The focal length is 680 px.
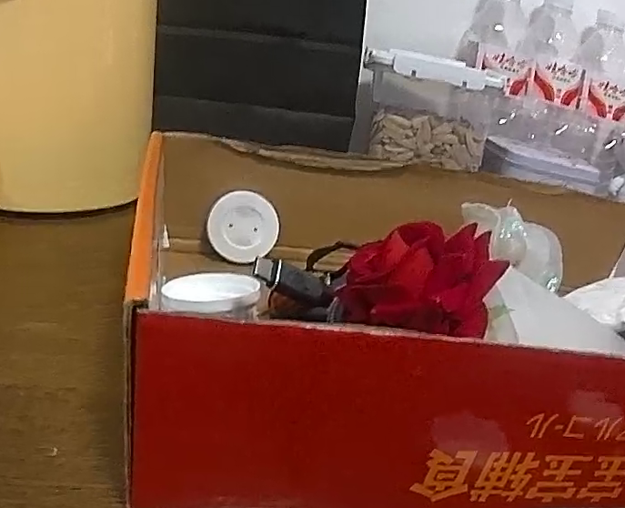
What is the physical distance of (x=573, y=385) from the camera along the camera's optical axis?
0.618ft

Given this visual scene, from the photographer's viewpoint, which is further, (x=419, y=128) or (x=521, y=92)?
(x=521, y=92)

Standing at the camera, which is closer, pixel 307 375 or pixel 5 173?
pixel 307 375

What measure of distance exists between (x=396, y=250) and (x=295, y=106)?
14.92 inches

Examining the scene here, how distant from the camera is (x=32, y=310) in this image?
0.300m

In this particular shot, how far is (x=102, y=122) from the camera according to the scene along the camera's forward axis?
42.6 cm

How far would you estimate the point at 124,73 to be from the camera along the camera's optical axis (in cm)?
42.9

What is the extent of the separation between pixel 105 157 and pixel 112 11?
0.325 ft

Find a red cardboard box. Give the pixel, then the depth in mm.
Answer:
(442, 441), 190 mm

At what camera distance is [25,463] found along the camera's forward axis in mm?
200

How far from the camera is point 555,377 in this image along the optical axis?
18.6 cm

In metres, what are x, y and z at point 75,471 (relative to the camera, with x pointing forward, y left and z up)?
(0.202, 0.076, -0.070)

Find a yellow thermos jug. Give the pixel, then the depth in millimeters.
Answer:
[60,14], 385 millimeters

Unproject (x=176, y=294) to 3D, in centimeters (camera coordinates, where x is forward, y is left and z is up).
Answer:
(27.0, 5.5, -1.6)

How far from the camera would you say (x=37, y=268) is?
34.5 centimetres

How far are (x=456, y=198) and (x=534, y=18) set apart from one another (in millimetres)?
374

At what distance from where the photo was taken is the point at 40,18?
1.249 ft

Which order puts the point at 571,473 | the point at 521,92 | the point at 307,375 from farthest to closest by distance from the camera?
the point at 521,92, the point at 571,473, the point at 307,375

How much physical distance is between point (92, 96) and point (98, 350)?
20.6 cm
